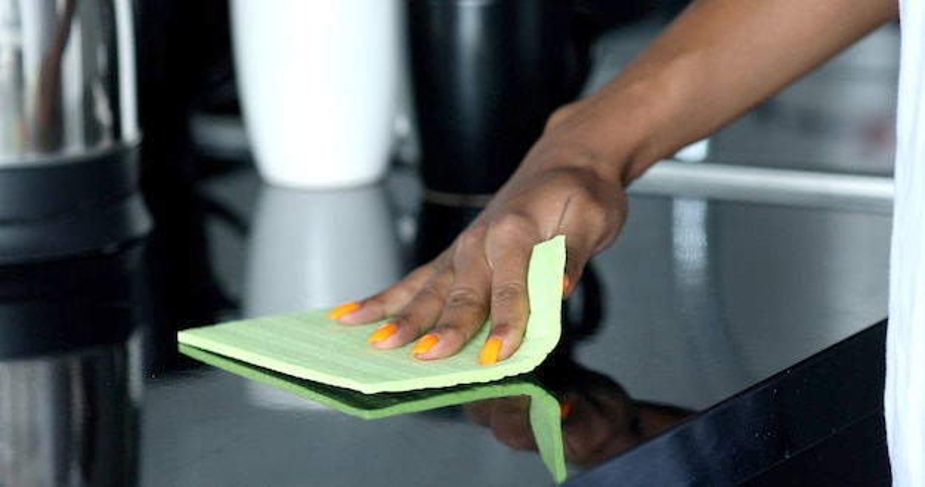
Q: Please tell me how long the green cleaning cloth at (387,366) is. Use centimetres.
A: That's around 20.0 cm.
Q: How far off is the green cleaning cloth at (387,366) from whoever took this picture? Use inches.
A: I'd say 46.3 in.
